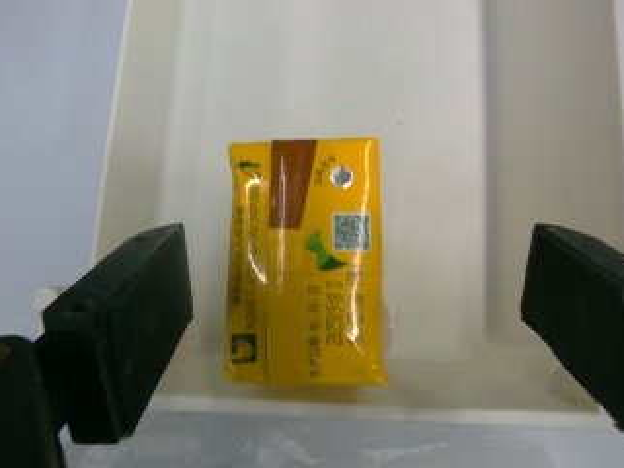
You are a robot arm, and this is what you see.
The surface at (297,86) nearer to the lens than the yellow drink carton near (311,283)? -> no
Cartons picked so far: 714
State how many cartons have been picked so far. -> 714 cartons
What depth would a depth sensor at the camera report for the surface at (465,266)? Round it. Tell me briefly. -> 21cm.
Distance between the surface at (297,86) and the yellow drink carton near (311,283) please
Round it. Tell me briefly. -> Just about 16cm.
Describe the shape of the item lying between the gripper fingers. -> It is a rectangular box shape, with its face a little taller than it is wide.
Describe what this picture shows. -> A yellow carton with a brown patch, a QR code and printed text sits in a shallow white tray, with black gripper fingers at either side.
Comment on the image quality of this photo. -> The image is slightly soft and grainy, with some glare on the shiny packaging.
